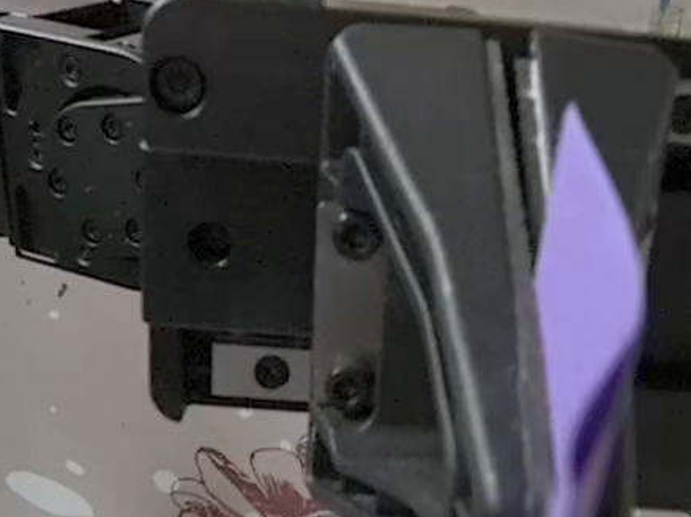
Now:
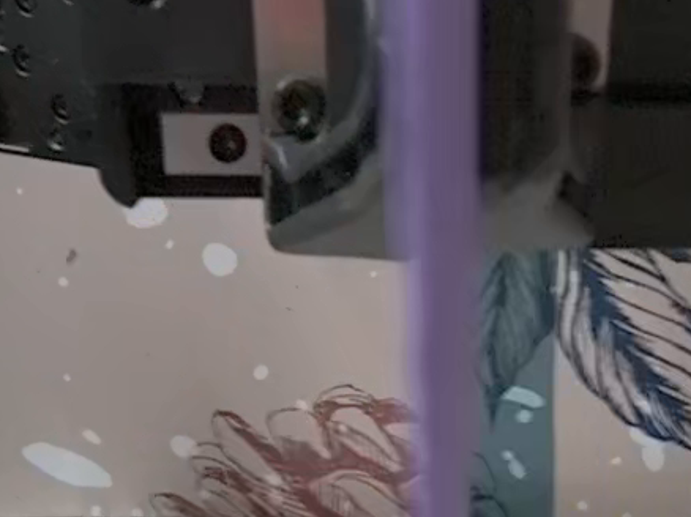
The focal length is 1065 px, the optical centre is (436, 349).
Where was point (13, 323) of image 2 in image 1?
[2, 353]
